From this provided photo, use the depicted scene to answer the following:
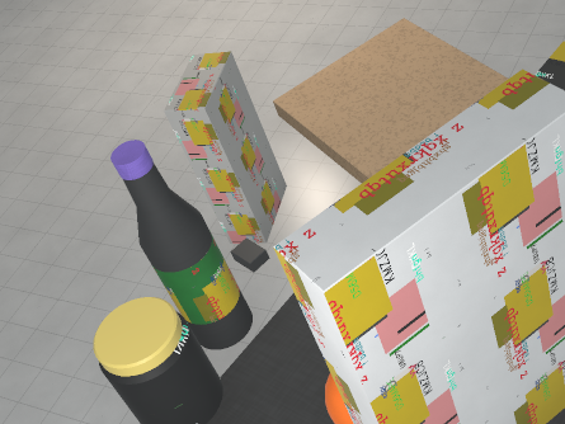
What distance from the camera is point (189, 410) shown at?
84.3cm

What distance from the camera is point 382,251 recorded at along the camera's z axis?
0.556 meters

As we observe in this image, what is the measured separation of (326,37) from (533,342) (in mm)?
655

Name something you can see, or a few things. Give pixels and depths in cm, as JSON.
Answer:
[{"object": "box", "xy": [385, 97], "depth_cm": 108.6}, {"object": "block", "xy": [249, 254], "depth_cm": 99.1}, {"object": "bottle", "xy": [183, 253], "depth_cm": 84.3}]

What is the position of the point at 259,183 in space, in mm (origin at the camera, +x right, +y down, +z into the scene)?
(-23, -29, 1003)

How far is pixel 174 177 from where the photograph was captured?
1.142 metres

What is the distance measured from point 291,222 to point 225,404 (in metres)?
0.229

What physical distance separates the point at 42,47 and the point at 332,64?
0.507m

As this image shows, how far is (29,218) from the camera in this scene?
45.99 inches

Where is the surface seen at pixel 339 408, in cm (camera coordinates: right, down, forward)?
(4.6, 15.7, 77.1)

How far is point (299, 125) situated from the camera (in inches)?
43.63

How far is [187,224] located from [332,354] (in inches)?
9.96

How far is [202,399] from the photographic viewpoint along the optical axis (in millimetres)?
848

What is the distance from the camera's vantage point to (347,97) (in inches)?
43.58

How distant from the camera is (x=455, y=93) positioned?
1054 millimetres
